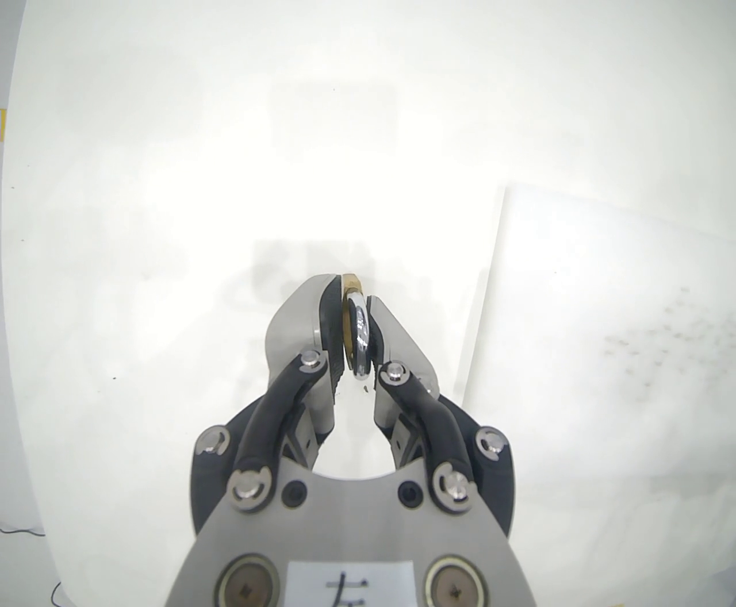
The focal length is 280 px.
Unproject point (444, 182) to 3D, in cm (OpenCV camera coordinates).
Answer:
(5.0, -7.1, 15.8)

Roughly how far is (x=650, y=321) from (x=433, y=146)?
194mm

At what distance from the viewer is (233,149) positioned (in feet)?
0.482

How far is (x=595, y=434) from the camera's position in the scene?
7.72 inches

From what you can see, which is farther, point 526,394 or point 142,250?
point 526,394

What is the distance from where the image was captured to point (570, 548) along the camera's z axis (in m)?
0.225

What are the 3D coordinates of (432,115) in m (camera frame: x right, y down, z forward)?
(0.042, -0.106, 0.151)

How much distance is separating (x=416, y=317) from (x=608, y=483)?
22.4 centimetres

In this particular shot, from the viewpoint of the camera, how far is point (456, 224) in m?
0.163

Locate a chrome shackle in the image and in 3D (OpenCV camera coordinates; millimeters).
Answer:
(348, 322), at (-4, 8, 119)

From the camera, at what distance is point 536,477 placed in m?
0.201

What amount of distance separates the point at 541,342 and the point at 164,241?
0.241 metres

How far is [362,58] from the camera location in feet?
0.470

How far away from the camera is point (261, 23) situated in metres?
0.136

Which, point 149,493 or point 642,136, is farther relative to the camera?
point 149,493

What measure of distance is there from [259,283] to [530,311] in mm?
170

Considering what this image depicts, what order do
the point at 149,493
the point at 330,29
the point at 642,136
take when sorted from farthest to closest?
the point at 149,493 > the point at 642,136 > the point at 330,29

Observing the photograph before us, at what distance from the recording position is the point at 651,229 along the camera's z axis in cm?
17.0
